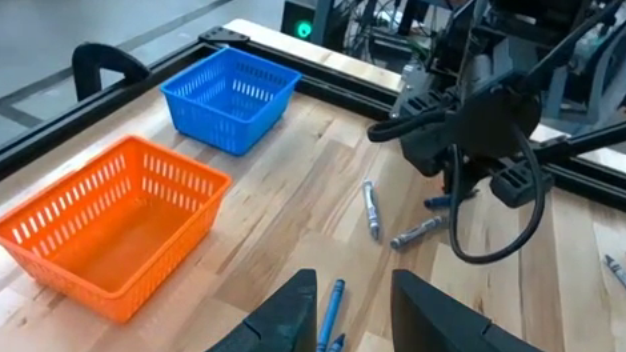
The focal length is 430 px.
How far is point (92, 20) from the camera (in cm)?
264.4
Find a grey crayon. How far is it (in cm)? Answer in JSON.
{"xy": [432, 224], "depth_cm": 47.3}
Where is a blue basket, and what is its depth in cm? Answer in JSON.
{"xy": [228, 95], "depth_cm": 59.6}
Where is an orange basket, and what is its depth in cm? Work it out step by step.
Location: (100, 235)
Endpoints: (72, 173), (174, 267)
Span in the image = sqrt((174 - 72)^2 + (267 - 173)^2) = 139 px
True span: about 11.6 cm
Depth = focal length * true span / span in the image = 430 * 11.6 / 139 = 35.9 cm
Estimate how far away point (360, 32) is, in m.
2.546
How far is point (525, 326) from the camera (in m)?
0.401
